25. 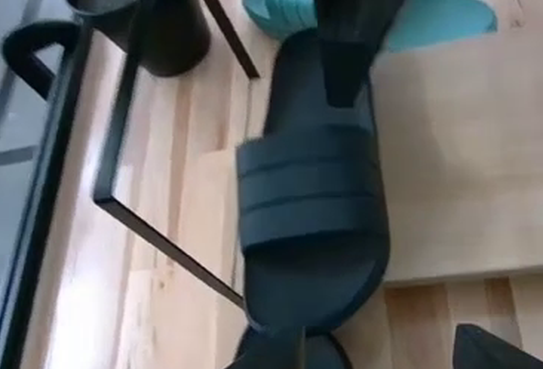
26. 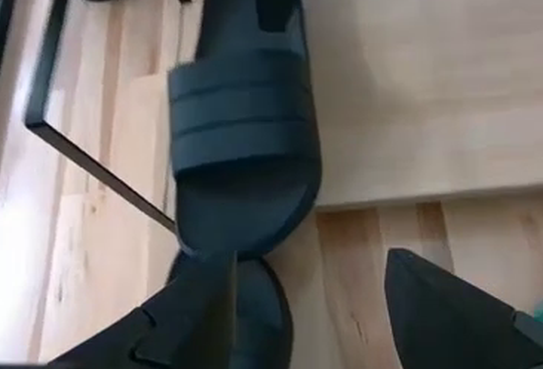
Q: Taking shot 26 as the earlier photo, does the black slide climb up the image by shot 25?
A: no
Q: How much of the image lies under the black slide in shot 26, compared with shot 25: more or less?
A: more
